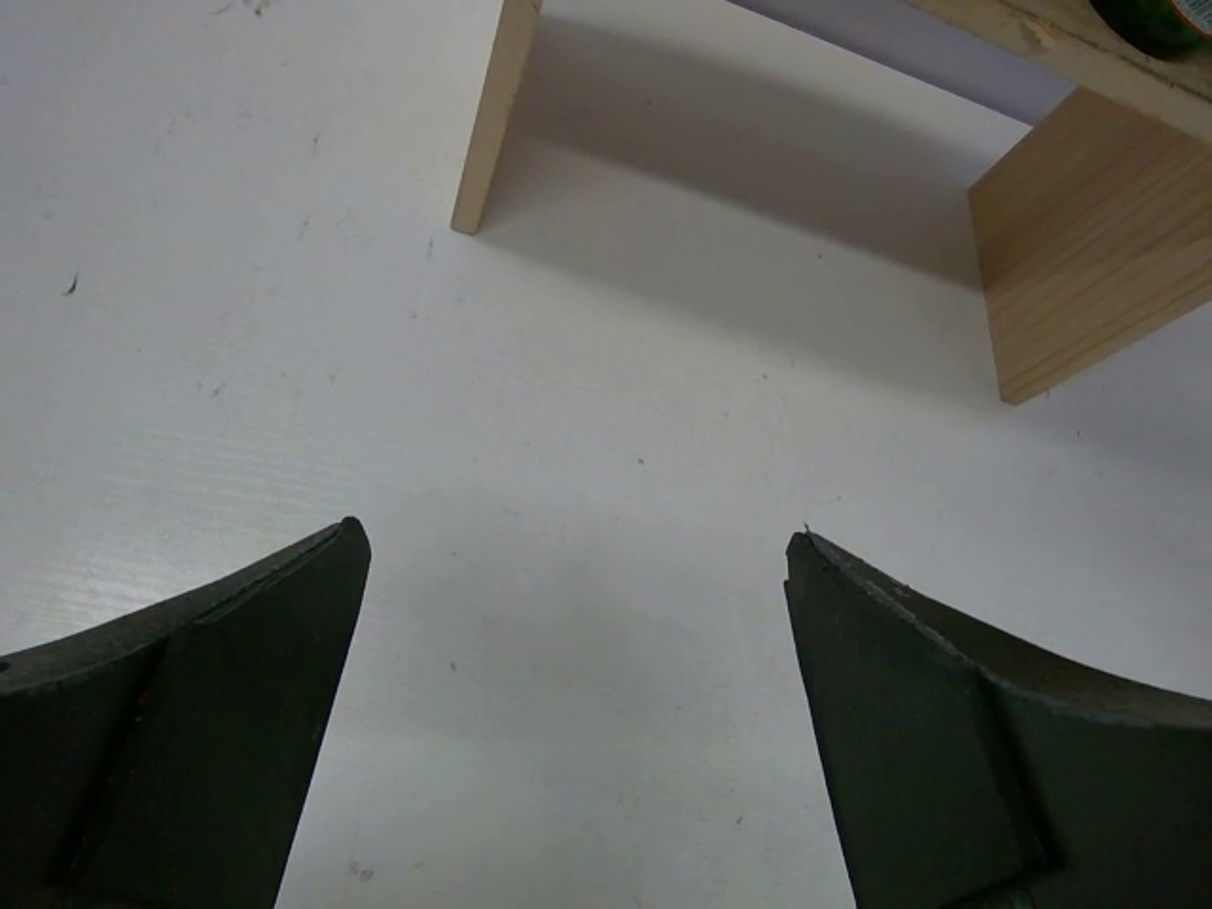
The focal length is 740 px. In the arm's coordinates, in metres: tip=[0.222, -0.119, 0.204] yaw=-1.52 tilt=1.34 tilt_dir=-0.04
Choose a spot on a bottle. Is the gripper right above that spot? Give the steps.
Bottle: pixel (1171, 38)
Where the gripper would land: (426, 681)
Error right in the picture ≈ 0.230 m
Error up in the picture ≈ 0.228 m
Picture right, in the arm's axes = (cos(yaw), sin(yaw)) = (cos(-1.52), sin(-1.52)) = (0.051, -0.999)
Picture up, in the arm's axes = (-sin(yaw), cos(yaw)) = (0.999, 0.051)
Move = error right * picture right + error up * picture up = 0.230 * (0.051, -0.999) + 0.228 * (0.999, 0.051) = (0.240, -0.218) m
Goal = tip + move = (0.222, -0.119) + (0.240, -0.218) = (0.462, -0.337) m
Length of the move = sqrt(0.240^2 + (-0.218)^2) = 0.324 m
Lined up (within 0.02 m)? 0.324 >= 0.02, so no
